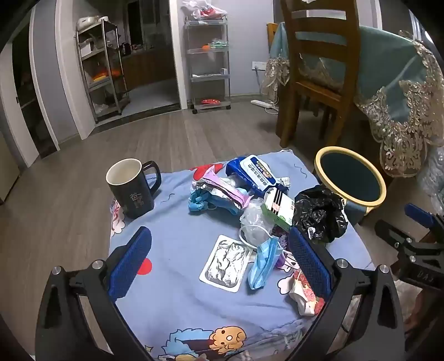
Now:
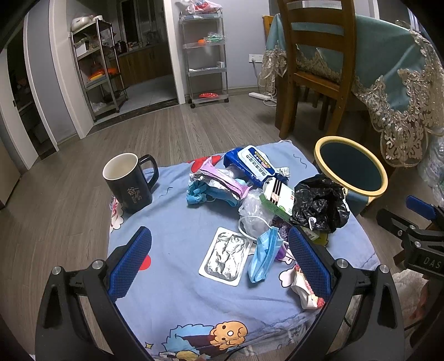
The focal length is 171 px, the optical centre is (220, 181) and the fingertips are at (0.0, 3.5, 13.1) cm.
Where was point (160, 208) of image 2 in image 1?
[162, 214]
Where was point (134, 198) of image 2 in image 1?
[136, 204]
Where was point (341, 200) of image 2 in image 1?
[340, 210]
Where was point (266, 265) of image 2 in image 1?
[266, 273]
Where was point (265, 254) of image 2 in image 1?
[265, 262]
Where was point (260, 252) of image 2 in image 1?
[260, 260]
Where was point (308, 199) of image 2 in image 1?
[308, 209]
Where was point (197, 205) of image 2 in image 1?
[199, 212]
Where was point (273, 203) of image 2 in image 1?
[274, 213]
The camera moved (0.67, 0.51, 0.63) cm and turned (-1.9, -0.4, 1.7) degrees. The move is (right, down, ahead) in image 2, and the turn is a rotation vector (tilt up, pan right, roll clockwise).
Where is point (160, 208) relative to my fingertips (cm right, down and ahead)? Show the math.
Match in image 1: (162, 214)
Lens distortion: small
Without the rotation = (162, 214) rotated by (1.9, 0.4, -1.7) degrees = (165, 210)
Parallax in x = 165 - 160 = 5 px, too small to triangulate
Depth by eye ≈ 35.0 cm
Right of the camera ≈ -12.9 cm
Down from the camera ≈ 5.8 cm
From the fingertips = (right, down, depth) - fingertips = (-12.9, 5.8, 35.0) - (0.0, 3.5, 13.1) = (-12.9, 2.3, 21.9) cm
Between the fingers? no
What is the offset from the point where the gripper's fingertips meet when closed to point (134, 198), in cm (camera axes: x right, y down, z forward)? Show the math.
Match in image 1: (136, 204)
Lens distortion: small
Without the rotation = (136, 204) rotated by (1.9, 0.4, -1.7) degrees = (138, 201)
Parallax in x = 138 - 134 = 4 px, too small to triangulate
Depth by eye ≈ 31.3 cm
Right of the camera ≈ -17.2 cm
Down from the camera ≈ 3.5 cm
From the fingertips = (right, down, depth) - fingertips = (-17.2, 3.5, 31.3) - (0.0, 3.5, 13.1) = (-17.2, 0.0, 18.2) cm
Between the fingers? no
